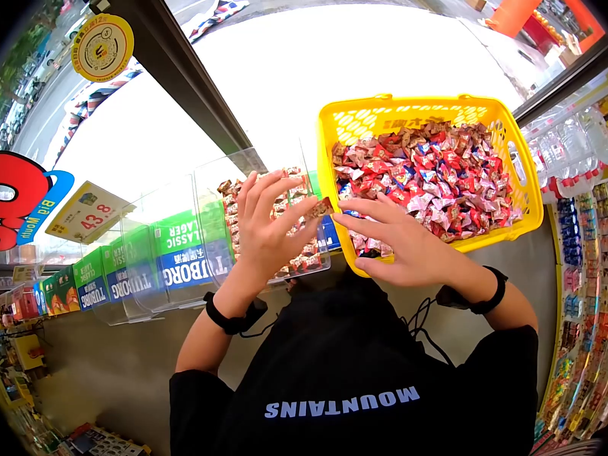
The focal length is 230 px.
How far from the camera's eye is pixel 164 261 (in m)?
0.62

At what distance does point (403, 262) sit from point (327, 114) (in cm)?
28.9

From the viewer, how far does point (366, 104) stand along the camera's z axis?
0.37 m

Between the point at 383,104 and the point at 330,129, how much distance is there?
0.381 feet

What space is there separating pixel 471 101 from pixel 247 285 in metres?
0.56

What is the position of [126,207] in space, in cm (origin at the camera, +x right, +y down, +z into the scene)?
(-50.5, -6.3, 51.8)

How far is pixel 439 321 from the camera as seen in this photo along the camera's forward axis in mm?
1905

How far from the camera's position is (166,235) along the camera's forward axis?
24.69 inches

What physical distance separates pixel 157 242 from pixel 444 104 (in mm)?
844

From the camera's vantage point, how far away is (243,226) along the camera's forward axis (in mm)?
296

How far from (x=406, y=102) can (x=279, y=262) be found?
37.0 centimetres

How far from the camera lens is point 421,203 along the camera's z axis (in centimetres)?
39.6

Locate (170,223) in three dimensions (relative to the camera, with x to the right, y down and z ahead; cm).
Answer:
(-41.2, -1.8, 63.2)

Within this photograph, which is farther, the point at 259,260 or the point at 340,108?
the point at 340,108

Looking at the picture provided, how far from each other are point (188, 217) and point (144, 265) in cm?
23.4

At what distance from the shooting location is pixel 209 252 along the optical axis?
0.60 metres

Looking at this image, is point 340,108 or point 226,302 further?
point 340,108

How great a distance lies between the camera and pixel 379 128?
456mm

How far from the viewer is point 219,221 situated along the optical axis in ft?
1.95

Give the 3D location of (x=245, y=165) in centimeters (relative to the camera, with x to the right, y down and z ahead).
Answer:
(-15.9, -17.1, 60.6)
